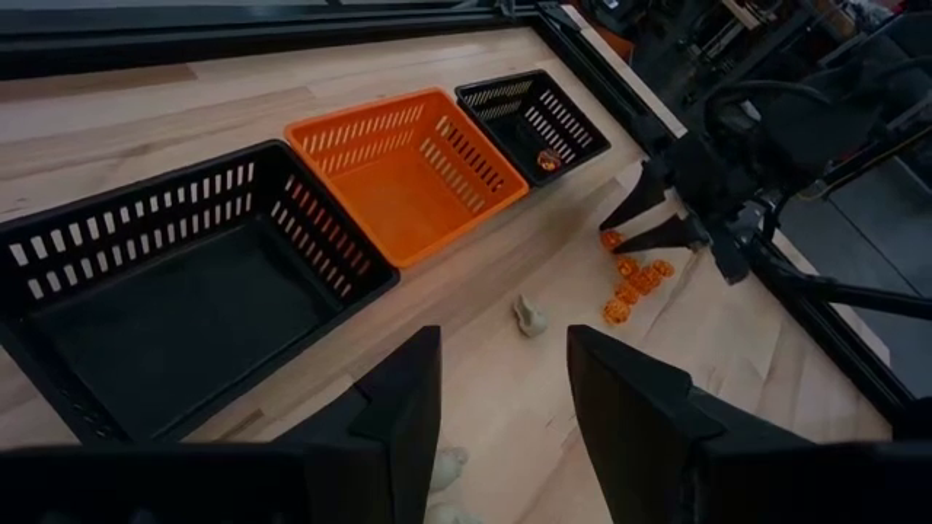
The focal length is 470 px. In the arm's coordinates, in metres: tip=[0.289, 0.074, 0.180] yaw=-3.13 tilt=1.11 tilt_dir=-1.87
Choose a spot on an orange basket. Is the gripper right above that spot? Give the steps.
Orange basket: pixel (401, 168)
Going straight down, the gripper lands at: (296, 502)
Error right in the image ≈ 0.025 m
Error up in the image ≈ 0.256 m
Image right, in the arm's axes = (cos(yaw), sin(yaw)) = (cos(-3.13), sin(-3.13)) = (-1.000, -0.012)
Image up, in the arm's axes = (-sin(yaw), cos(yaw)) = (0.012, -1.000)
Move = error right × image right + error up × image up = 0.025 × (-1.000, -0.012) + 0.256 × (0.012, -1.000) = (-0.022, -0.256) m
New position = tip + move = (0.289, 0.074) + (-0.022, -0.256) = (0.267, -0.182) m
Length of the move = √((-0.022)² + (-0.256)²) = 0.257 m
Lined up (within 0.02 m)? 0.257 ≥ 0.02, so no
